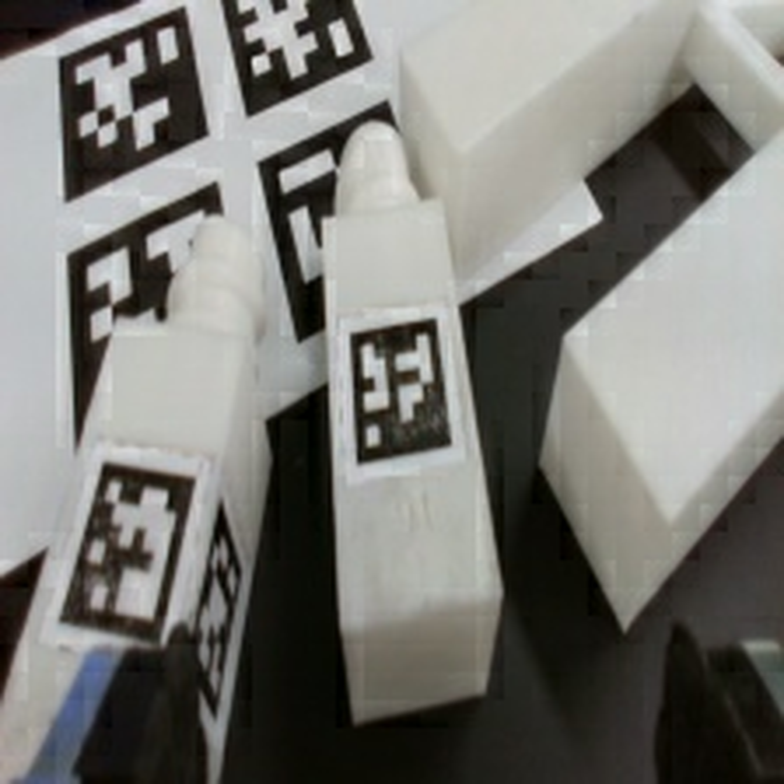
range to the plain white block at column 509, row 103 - 14.9 cm
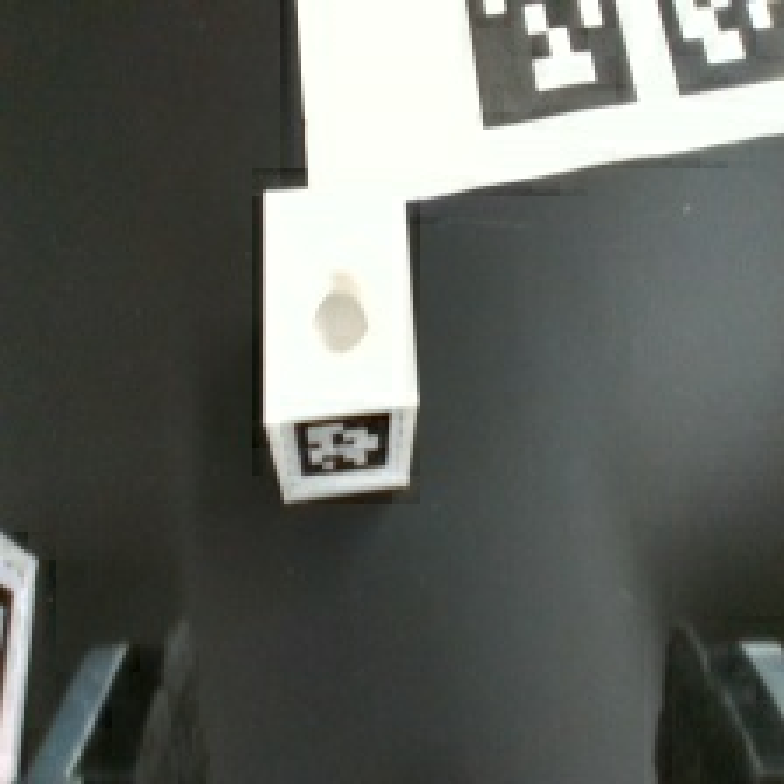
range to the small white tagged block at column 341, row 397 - 10.8 cm
